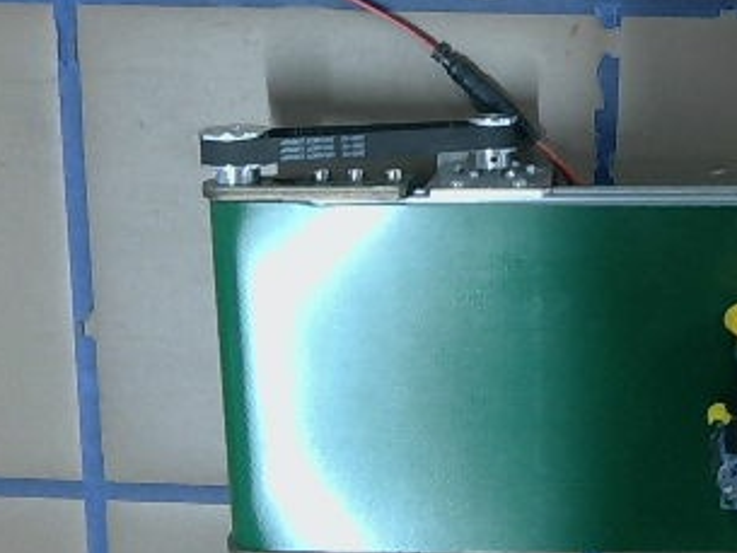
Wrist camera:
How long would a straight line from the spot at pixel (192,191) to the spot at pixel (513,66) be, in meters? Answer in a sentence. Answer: The distance from the spot at pixel (192,191) to the spot at pixel (513,66) is 0.157 meters.
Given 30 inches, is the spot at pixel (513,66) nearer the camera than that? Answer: Yes.
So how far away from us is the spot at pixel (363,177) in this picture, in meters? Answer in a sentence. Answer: Measured from the camera, the spot at pixel (363,177) is 0.448 meters away.
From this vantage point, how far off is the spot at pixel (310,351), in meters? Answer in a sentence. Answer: Seen from the camera, the spot at pixel (310,351) lies at a depth of 0.458 meters.
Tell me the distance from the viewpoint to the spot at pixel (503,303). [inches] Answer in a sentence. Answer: The camera sees the spot at pixel (503,303) at a depth of 17.3 inches.
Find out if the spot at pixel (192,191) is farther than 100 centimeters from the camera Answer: No.
